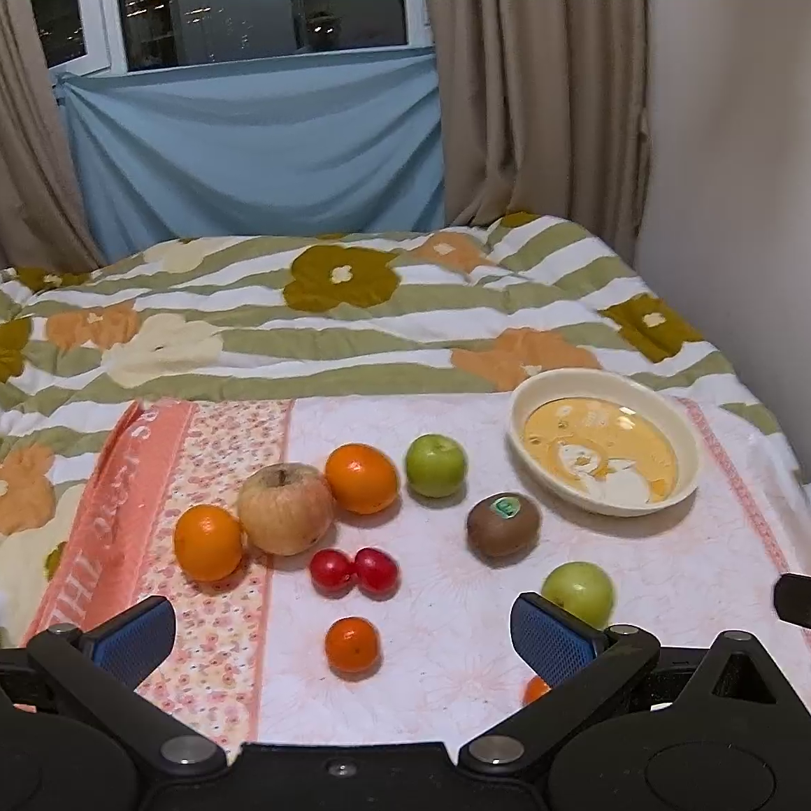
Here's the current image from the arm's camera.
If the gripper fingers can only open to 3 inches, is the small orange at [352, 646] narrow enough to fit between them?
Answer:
Yes.
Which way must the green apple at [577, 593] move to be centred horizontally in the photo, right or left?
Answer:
left
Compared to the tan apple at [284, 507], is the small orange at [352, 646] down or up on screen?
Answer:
down
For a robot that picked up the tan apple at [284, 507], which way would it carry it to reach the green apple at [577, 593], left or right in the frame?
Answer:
right
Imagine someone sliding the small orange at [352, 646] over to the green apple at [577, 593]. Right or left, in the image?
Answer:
right
